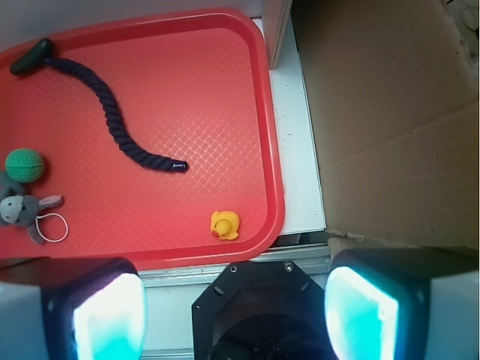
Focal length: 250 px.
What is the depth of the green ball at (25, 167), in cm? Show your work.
True size: about 4.1 cm
Edge pixels: (25, 148), (25, 183)
Size in the image = 183 - 148 = 35 px
Distance from the camera = focal length * true size / size in the image = 250 * 4.1 / 35 = 29.3 cm
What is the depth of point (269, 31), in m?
0.27
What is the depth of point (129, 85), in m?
0.30
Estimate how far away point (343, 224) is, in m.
0.24
